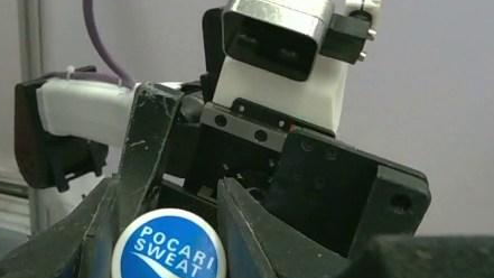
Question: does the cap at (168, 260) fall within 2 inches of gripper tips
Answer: yes

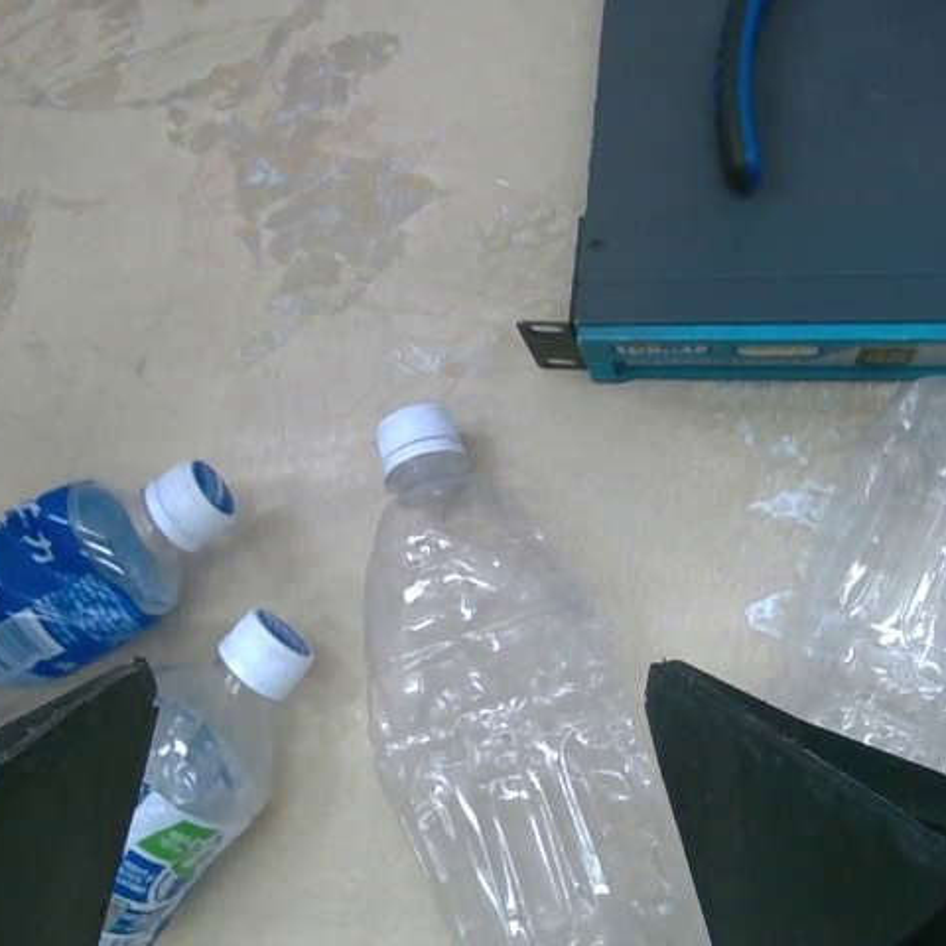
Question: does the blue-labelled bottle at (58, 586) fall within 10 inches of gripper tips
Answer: yes

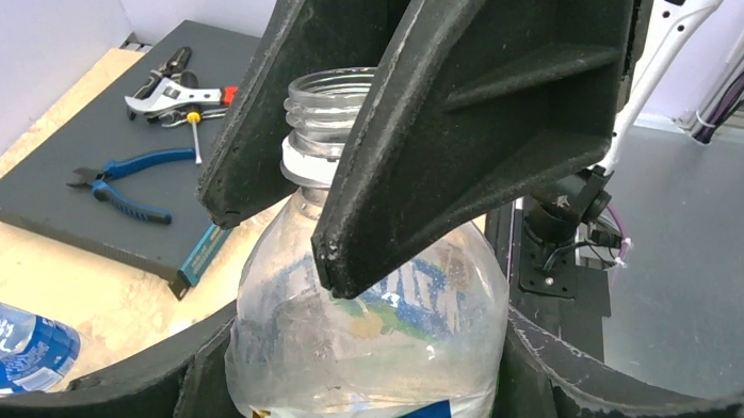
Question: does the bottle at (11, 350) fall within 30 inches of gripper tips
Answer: yes

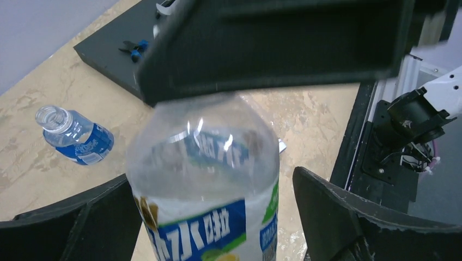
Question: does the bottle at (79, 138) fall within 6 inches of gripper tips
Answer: no

